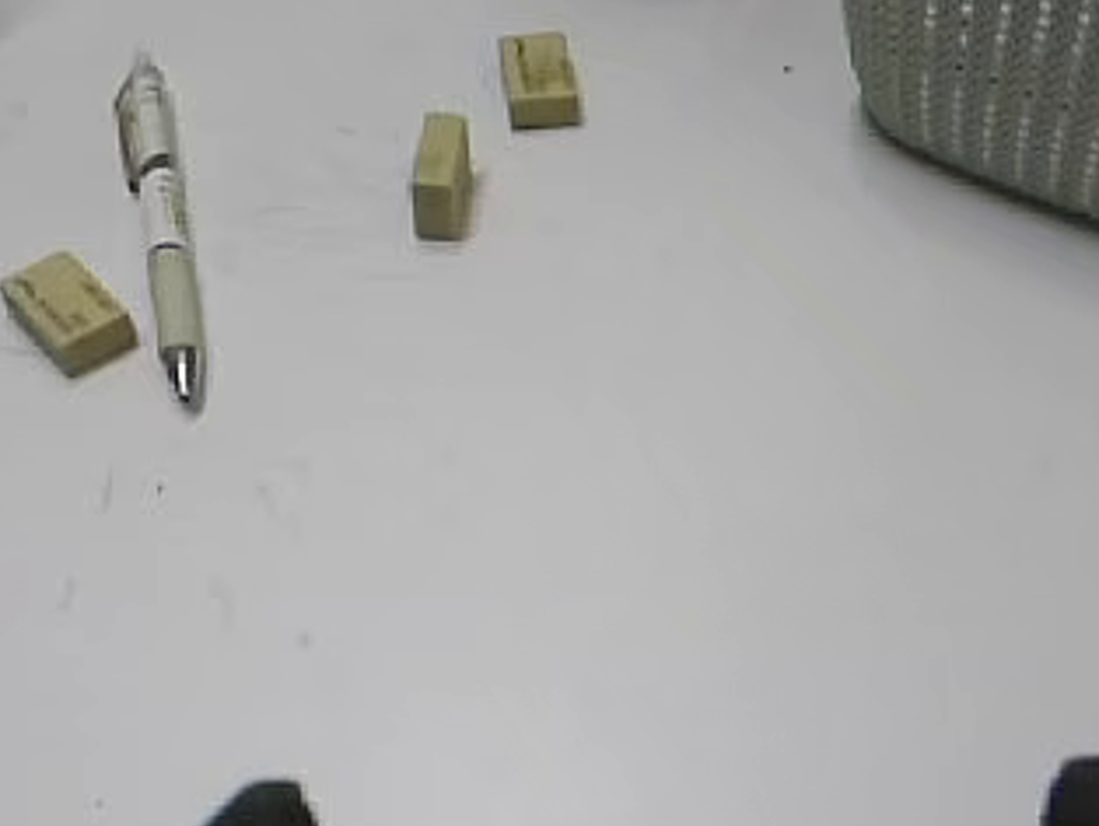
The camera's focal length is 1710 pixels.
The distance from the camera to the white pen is 0.510 m.
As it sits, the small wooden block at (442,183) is 0.020 m tall.
